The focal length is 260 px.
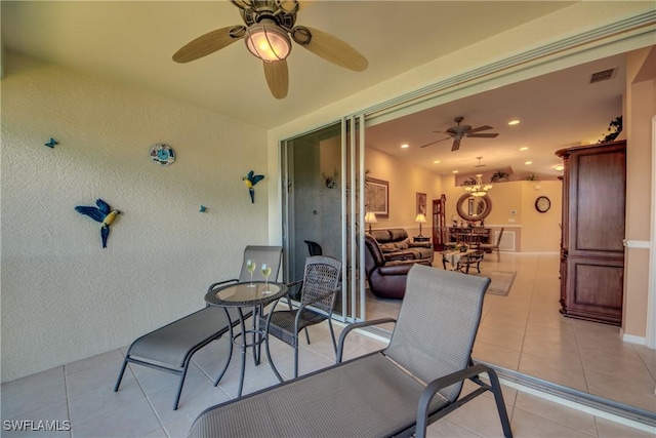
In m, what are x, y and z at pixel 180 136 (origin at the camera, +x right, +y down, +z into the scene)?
(-1.77, -0.99, 3.15)

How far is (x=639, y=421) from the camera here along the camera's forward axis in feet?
5.15

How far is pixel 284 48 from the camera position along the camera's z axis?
4.94ft

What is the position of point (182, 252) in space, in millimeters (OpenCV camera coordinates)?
(-1751, 408, 3154)

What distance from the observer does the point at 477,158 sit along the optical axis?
278 inches

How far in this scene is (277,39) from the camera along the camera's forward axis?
1.44 meters

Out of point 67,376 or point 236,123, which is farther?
point 236,123

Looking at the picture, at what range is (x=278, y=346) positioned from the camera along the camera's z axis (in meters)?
2.67

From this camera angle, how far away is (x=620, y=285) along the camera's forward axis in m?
2.94

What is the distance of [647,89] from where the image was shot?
2398 millimetres

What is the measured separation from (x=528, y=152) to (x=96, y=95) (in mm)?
8199

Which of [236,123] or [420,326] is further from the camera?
[236,123]

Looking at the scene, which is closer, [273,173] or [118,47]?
[118,47]

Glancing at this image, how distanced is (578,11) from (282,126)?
3.23 meters

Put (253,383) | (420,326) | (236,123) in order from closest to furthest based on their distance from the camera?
(420,326) → (253,383) → (236,123)

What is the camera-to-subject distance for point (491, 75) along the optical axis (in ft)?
6.98

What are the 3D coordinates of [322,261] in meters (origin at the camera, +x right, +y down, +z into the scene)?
(-0.05, 0.41, 2.53)

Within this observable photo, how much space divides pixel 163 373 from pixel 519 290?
16.9 ft

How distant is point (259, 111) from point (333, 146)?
110 cm

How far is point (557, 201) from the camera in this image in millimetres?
8500

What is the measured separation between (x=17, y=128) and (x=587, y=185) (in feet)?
18.7

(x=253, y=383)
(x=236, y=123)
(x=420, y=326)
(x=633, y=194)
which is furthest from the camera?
(x=236, y=123)

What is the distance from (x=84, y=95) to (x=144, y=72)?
615mm
